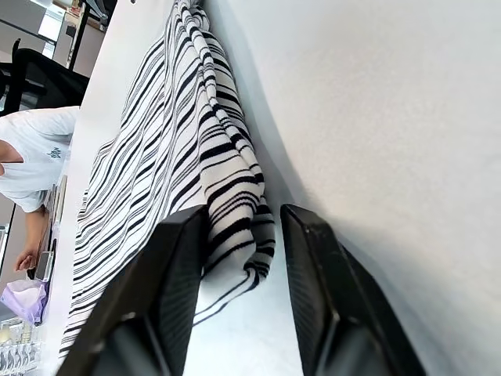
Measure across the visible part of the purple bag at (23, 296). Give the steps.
Actual size ≈ 9.7 cm
Opposite edges: (19, 315), (28, 280)
Size in pixels = sqrt((28 - 19)^2 + (315 - 280)^2) = 36 px
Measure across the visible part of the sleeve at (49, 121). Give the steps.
Actual size ≈ 9.9 cm
Opposite edges: (49, 109), (49, 135)
Size in pixels = 135 - 109 = 26 px
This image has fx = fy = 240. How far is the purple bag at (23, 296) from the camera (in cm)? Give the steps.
Depth = focal length * actual size / size in pixels = 240 * 9.7 / 36 = 64.7 cm
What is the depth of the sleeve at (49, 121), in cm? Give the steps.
Depth = focal length * actual size / size in pixels = 240 * 9.9 / 26 = 91.4 cm
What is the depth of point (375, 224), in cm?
8.6
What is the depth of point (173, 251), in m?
0.064
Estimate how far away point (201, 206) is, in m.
0.087
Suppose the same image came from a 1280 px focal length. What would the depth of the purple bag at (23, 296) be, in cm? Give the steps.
Depth = focal length * actual size / size in pixels = 1280 * 9.7 / 36 = 344.9 cm
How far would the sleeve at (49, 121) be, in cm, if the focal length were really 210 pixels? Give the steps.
Depth = focal length * actual size / size in pixels = 210 * 9.9 / 26 = 80.0 cm
